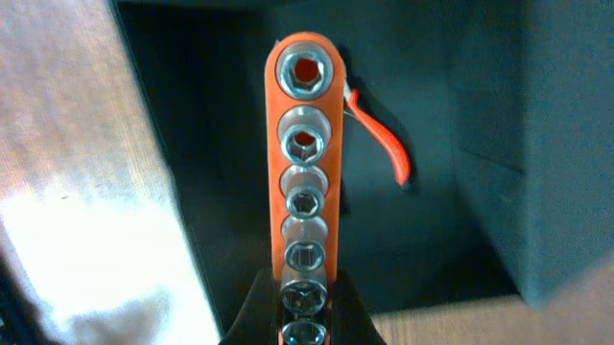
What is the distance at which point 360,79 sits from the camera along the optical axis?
0.22 m

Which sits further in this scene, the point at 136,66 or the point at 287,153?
the point at 136,66

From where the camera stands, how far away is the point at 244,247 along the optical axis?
0.25m

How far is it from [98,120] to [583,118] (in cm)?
31.7

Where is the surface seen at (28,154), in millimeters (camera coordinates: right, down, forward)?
(-222, -13, 248)

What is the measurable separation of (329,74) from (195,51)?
186mm

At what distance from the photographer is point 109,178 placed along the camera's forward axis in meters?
0.25

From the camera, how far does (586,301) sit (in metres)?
0.27

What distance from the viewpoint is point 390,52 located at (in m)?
0.22

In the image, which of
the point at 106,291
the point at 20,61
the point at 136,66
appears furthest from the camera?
the point at 106,291

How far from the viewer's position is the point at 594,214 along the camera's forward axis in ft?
0.60

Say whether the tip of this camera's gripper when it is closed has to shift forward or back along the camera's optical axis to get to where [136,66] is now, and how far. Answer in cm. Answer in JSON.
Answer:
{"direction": "forward", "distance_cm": 5.6}

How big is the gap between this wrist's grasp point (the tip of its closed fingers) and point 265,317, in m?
0.03

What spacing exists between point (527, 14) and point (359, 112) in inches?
4.26

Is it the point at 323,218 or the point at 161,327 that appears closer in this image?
the point at 323,218

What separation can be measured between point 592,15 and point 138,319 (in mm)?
391

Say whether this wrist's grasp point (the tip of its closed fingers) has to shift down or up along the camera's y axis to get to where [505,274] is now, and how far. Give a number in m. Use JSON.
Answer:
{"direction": "down", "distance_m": 0.027}

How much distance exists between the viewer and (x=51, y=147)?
9.66 inches

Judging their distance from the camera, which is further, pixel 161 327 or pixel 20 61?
pixel 161 327

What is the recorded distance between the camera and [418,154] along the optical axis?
23.5 cm

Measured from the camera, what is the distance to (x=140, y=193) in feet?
0.83

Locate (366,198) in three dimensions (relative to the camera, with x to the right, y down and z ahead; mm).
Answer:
(48, 22, 245)

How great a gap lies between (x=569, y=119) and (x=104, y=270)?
1.161 feet

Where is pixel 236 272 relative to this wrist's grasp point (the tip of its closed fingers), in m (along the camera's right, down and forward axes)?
(-0.049, 0.039, 0.132)

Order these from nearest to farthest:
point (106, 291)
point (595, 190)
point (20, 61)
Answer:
point (595, 190)
point (20, 61)
point (106, 291)

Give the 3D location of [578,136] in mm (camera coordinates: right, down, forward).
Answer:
(146, -19, 164)

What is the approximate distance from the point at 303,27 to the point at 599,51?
0.17 m
